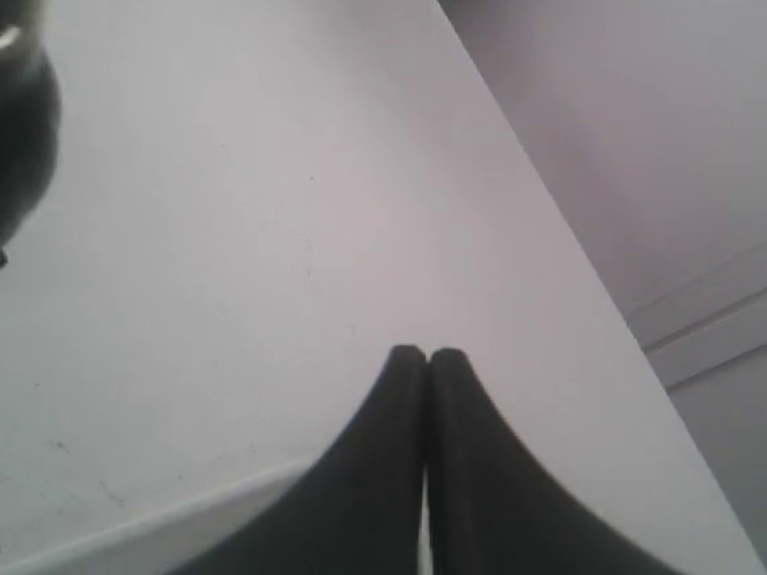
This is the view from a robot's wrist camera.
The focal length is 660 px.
**Question:** how far away is the pale raised strip at (151, 521) from the camera in this shot
**Answer:** approximately 25.9 centimetres

**Question:** What left/right and up/down correction puts the pale raised strip at (151, 521) dead ahead of the jaws?
**Answer:** 10.5 centimetres to the left, then 12.6 centimetres down

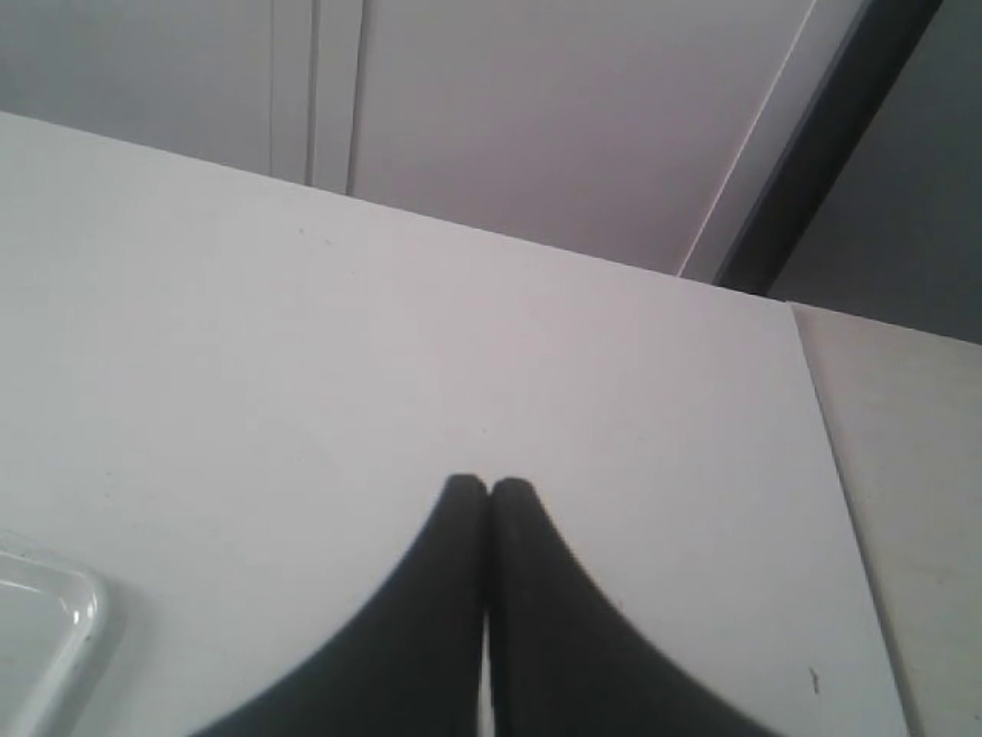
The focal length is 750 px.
**Question:** how far away is the tray at (52, 636) from the camera in this shot
**Answer:** approximately 37.5 centimetres

**Question:** What left/right and up/down correction puts the tray at (52, 636) dead ahead of the jaws?
**Answer:** 21.1 centimetres to the left, then 19.7 centimetres down

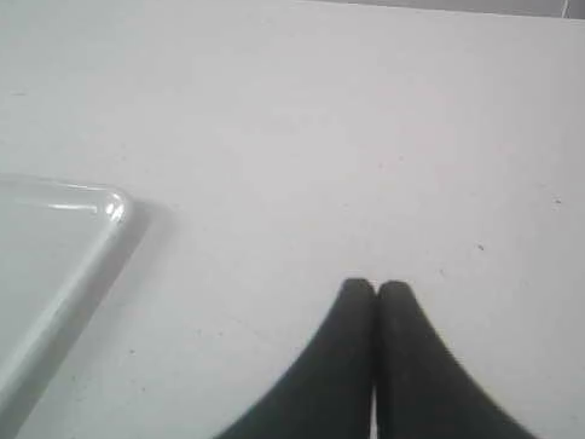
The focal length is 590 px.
**Question:** how far away is the tray at (63, 235) from the camera in this shot
**Answer:** approximately 36.6 centimetres

